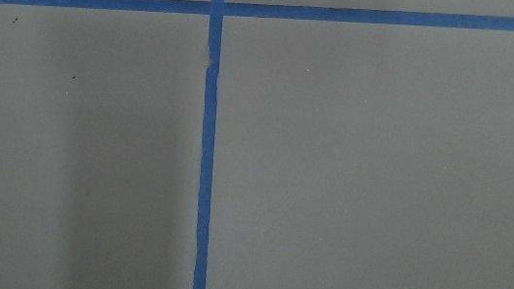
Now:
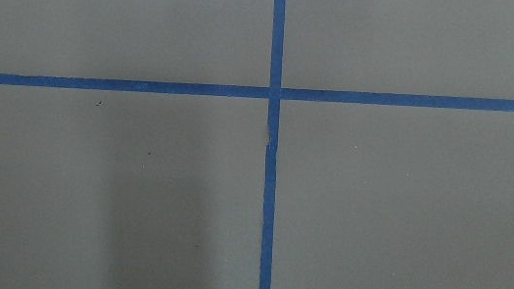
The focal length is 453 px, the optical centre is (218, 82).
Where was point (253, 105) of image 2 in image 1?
[192, 22]
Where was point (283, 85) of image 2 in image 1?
[226, 0]
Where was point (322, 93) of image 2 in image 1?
[270, 9]
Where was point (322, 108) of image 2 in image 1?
[270, 26]
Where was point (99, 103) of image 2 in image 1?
[17, 20]
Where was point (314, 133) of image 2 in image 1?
[261, 55]
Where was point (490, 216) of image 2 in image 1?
[455, 147]
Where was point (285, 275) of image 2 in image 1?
[226, 211]
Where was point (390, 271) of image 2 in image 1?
[340, 207]
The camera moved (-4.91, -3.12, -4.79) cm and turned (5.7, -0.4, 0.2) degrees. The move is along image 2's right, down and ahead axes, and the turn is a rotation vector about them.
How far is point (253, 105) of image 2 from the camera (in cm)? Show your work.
Same point in image 1: (192, 22)
Lens distortion: small
Without the rotation = (192, 22) rotated by (-5.7, 0.4, -0.2) degrees = (195, 68)
Parallax in x = 195 − 253 = -58 px
Pixels from centre = 195 − 218 = -23 px
Depth = (focal length × move right − pixels from centre × move ahead) / parallax = (453 × (-4.91) − (-23) × (-4.79)) / (-58) = (-2224.23 − 110.17) / (-58) = -2334.4 / (-58) = 40.2 cm
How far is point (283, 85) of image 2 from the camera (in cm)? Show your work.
Same point in image 1: (226, 0)
Lens distortion: small
Without the rotation = (226, 0) rotated by (-5.7, 0.4, -0.2) degrees = (229, 46)
Parallax in x = 229 − 283 = -54 px
Pixels from centre = 229 − 218 = 11 px
Depth = (focal length × move right − pixels from centre × move ahead) / parallax = (453 × (-4.91) − 11 × (-4.79)) / (-54) = (-2224.23 − (-52.69)) / (-54) = -2171.54 / (-54) = 40.2 cm
